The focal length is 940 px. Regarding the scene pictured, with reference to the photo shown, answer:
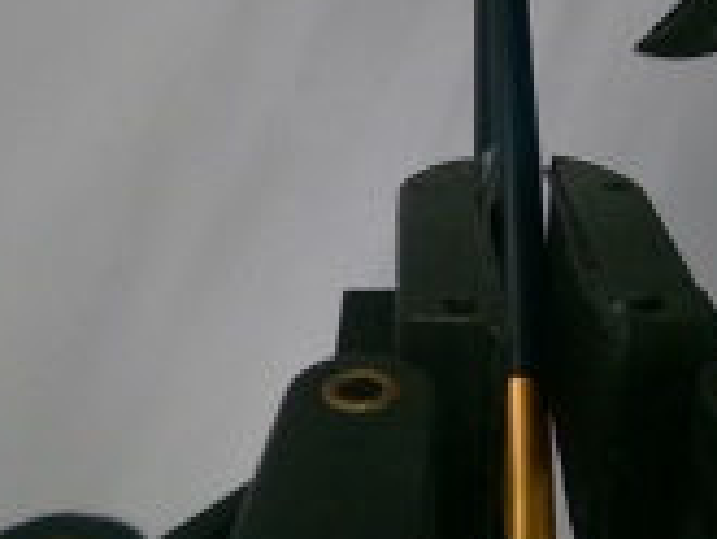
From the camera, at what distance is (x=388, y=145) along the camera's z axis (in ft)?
0.716

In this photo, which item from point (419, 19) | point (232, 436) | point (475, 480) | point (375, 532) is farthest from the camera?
point (419, 19)

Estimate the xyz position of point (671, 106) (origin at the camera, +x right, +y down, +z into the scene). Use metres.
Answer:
(0.075, -0.039, 0.220)

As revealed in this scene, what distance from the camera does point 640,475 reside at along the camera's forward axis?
0.241ft

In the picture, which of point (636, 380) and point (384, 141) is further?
point (384, 141)

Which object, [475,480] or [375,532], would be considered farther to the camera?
[475,480]

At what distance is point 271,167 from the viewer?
21.7 cm

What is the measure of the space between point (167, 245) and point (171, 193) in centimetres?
1.2

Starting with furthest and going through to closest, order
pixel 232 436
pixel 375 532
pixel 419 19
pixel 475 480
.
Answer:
pixel 419 19, pixel 232 436, pixel 475 480, pixel 375 532

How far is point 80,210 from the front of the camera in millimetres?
215

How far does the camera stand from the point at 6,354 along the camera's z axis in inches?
8.12

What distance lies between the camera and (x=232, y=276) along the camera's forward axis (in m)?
0.210

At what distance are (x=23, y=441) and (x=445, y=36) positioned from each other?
0.429 ft

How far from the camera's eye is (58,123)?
221mm

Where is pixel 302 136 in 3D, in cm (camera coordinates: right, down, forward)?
(-1.3, -3.1, 21.9)

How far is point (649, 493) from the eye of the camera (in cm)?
7.4

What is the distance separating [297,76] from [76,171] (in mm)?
56

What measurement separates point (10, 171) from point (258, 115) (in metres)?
0.057

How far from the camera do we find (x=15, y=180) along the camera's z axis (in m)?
0.217

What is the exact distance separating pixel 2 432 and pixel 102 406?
0.068 ft

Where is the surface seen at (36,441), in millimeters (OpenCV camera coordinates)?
(-66, 35, 201)

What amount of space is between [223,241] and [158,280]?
0.65 inches
